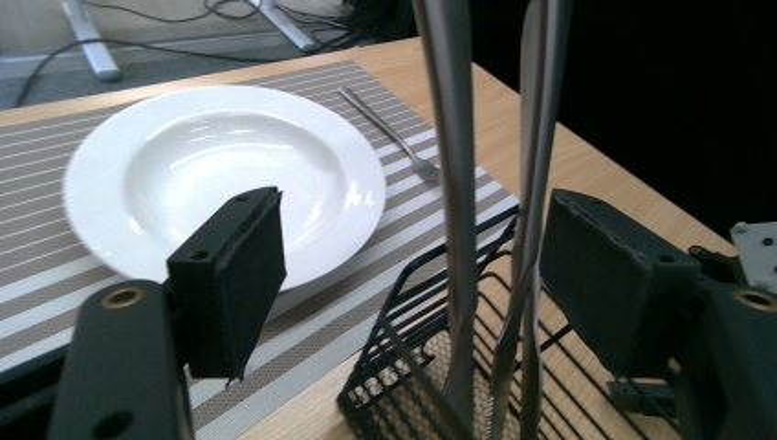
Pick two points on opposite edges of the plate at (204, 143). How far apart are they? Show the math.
Actual size ~ 20.5 cm
Opposite edges: (66, 176), (383, 194)
Size in pixels = sqrt((383 - 66)**2 + (194 - 176)**2) = 318 px
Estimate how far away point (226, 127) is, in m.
0.333
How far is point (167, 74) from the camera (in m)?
1.433
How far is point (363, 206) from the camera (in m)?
0.292
